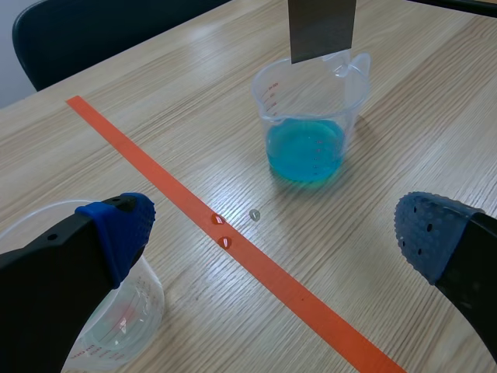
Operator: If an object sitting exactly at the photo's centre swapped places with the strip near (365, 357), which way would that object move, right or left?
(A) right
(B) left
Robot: A
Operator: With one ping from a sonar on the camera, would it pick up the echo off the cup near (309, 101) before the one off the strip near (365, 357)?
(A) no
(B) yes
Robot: A
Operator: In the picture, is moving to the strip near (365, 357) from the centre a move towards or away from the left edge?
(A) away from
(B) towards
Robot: A
